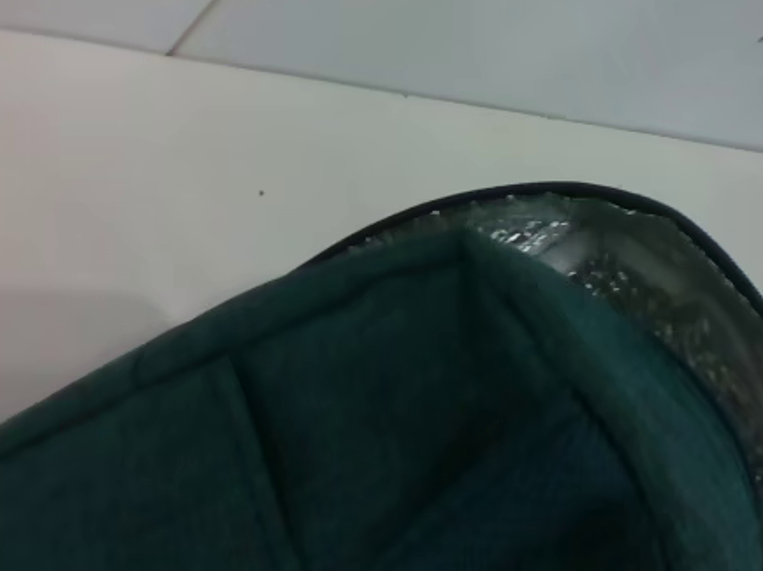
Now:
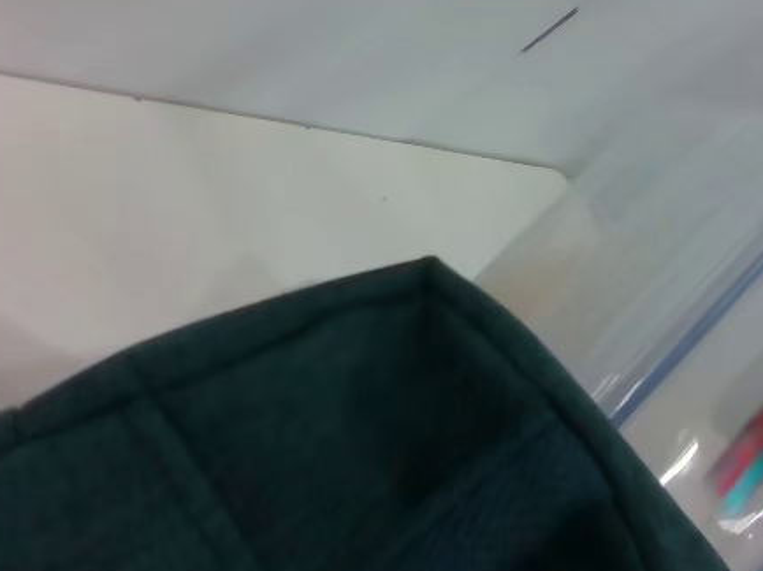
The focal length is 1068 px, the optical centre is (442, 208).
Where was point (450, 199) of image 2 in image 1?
[681, 185]
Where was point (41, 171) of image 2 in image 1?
[331, 160]
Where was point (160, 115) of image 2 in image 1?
[423, 109]
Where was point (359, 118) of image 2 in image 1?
[596, 109]
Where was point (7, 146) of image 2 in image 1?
[305, 138]
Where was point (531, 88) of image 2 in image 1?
out of view
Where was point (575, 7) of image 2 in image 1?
out of view
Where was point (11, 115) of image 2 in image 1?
[307, 111]
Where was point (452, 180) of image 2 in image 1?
[683, 167]
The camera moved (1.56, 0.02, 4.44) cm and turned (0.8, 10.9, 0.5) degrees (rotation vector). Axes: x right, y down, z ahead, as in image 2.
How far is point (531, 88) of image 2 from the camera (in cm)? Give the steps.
Match in image 1: out of view, so can't triangulate
Depth ≈ 71.0 cm
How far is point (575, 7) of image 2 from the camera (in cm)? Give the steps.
Match in image 1: out of view, so can't triangulate
Depth ≈ 62.4 cm
